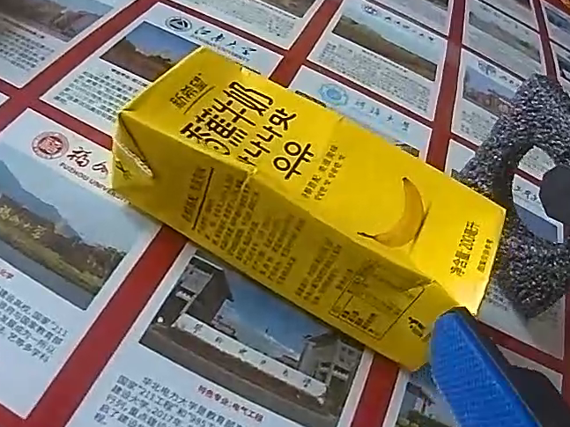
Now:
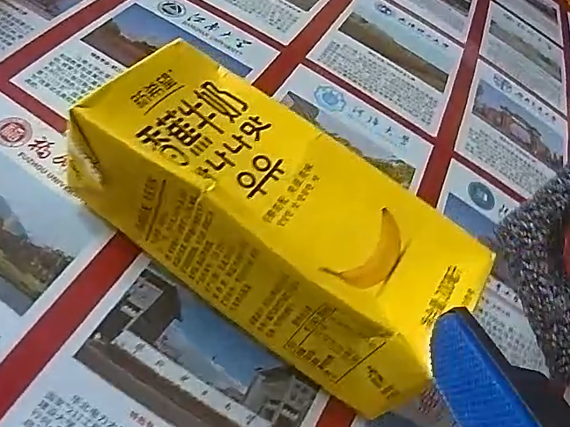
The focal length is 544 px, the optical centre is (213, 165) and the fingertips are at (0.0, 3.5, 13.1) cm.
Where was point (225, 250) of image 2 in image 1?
[271, 227]
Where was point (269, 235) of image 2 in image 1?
[311, 207]
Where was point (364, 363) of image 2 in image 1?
[405, 314]
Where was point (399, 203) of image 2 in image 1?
[417, 172]
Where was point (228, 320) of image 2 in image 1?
[275, 294]
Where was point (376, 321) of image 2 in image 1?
[414, 272]
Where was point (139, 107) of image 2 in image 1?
[178, 108]
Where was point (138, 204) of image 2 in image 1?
[185, 196]
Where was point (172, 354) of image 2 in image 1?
[228, 330]
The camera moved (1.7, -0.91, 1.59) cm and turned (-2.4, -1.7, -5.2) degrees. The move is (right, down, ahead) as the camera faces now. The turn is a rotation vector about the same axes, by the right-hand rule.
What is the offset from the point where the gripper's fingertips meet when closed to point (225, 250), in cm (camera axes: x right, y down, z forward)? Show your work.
In image 1: (271, 227)
Lens distortion: small
Corrected for the turn = (271, 227) rotated by (2.4, 1.7, 5.2) degrees = (282, 210)
Disparity in x = 282 - 225 = 57 px
Pixels from centre = 282 - 213 = 69 px
Depth = (focal length * move right - pixels from centre * move ahead) / disparity = (544 * 1.7 - 69 * 1.59) / 57 = (924.8 - 109.71) / 57 = 815.09 / 57 = 14.3 cm
Right of the camera = (x - centre x) * depth / focal length = (225 - 213) * 14.3 / 544 = 0.3 cm
Down from the camera = (y - centre y) * depth / focal length = (250 - 165) * 14.3 / 544 = 2.2 cm
From the fingertips = (right, down, depth) - fingertips = (0.3, 2.2, 14.3) - (0.0, 3.5, 13.1) = (0.3, -1.3, 1.2) cm
Between the fingers? no
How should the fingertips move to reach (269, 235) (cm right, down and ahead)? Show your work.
In image 1: (311, 207)
Lens distortion: small
Corrected for the turn = (311, 207) rotated by (2.4, 1.7, 5.2) degrees = (324, 194)
Disparity in x = 324 - 269 = 55 px
Pixels from centre = 324 - 213 = 111 px
Depth = (focal length * move right - pixels from centre * move ahead) / disparity = (544 * 1.7 - 111 * 1.59) / 55 = (924.8 - 176.49) / 55 = 748.31 / 55 = 13.6 cm
Right of the camera = (x - centre x) * depth / focal length = (269 - 213) * 13.6 / 544 = 1.4 cm
Down from the camera = (y - centre y) * depth / focal length = (235 - 165) * 13.6 / 544 = 1.8 cm
From the fingertips = (right, down, depth) - fingertips = (1.4, 1.8, 13.6) - (0.0, 3.5, 13.1) = (1.4, -1.7, 0.5) cm
Between the fingers? maybe
